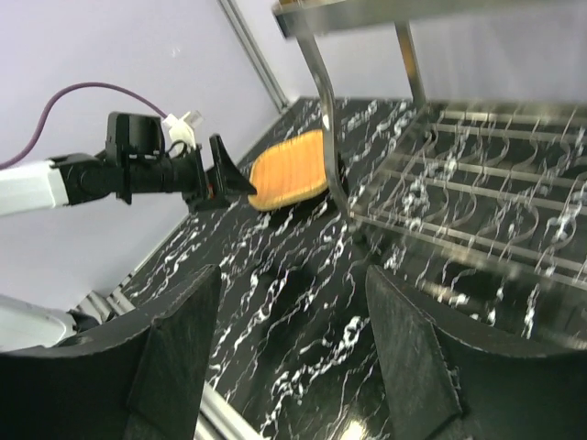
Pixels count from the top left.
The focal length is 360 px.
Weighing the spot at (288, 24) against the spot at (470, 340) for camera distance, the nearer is the spot at (470, 340).
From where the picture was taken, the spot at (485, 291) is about forty-six centimetres away.
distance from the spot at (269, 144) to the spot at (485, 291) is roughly sixty-five centimetres
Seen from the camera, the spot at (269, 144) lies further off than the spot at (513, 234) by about forty-five centimetres.
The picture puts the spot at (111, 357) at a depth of six centimetres.
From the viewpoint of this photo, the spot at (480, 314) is forty-five centimetres away.
